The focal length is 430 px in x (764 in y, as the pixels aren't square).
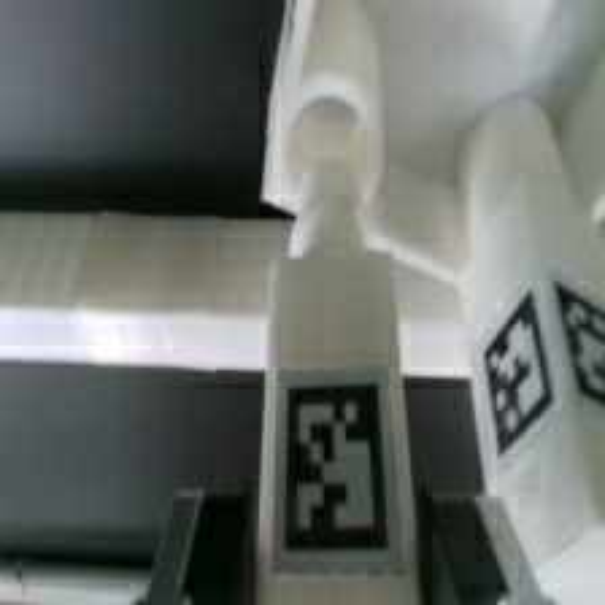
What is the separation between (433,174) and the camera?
0.525ft

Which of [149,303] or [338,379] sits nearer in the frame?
[338,379]

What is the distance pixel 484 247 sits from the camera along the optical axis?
138 mm

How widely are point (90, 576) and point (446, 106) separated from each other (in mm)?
374

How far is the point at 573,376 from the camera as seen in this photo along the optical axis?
0.344ft

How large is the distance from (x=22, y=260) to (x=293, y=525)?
0.159m

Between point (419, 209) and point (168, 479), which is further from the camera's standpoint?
point (168, 479)

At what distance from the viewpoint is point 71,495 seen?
31.9 centimetres

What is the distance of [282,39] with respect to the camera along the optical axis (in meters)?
0.133

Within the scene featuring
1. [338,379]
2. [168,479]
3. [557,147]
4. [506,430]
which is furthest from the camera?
[168,479]

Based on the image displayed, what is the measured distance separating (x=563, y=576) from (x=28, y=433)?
0.300 m

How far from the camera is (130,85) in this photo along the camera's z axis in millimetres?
155

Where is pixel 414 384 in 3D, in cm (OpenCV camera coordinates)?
(5.9, 2.7, 23.5)

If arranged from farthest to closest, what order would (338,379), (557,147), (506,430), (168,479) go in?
(168,479)
(557,147)
(506,430)
(338,379)

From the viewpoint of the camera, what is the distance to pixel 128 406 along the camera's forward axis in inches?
10.14

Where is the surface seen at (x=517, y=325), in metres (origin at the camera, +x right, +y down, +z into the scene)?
(0.059, 0.004, 0.120)

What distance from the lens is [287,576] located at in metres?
0.067

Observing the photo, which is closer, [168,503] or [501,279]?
[501,279]

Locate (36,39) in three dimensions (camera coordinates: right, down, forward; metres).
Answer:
(-0.094, -0.050, 0.148)

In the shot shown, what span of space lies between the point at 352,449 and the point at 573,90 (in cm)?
12.1

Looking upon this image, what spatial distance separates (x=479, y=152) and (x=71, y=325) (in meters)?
0.158

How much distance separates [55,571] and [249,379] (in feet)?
0.848

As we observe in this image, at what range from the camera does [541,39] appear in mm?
136
